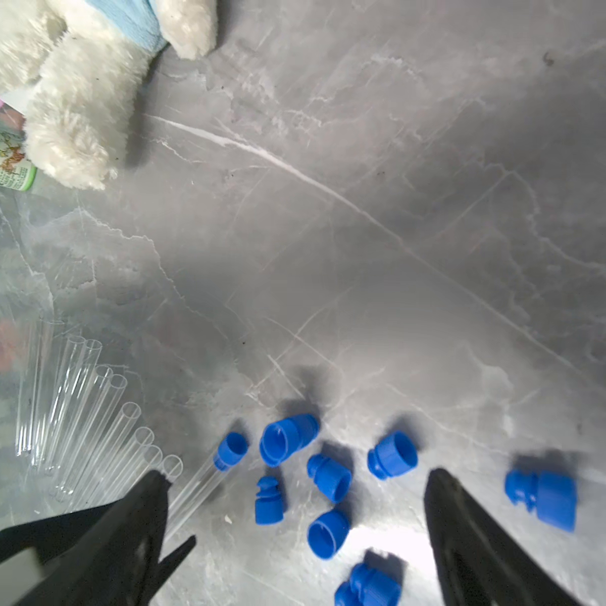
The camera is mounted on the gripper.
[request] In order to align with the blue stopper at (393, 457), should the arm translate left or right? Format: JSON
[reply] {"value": "right"}
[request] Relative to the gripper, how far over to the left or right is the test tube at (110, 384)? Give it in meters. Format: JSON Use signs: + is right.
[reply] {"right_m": -0.160}
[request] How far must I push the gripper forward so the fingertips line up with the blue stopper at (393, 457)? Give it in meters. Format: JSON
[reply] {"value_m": 0.040}
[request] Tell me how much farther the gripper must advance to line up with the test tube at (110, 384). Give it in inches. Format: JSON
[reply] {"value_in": 6.9}
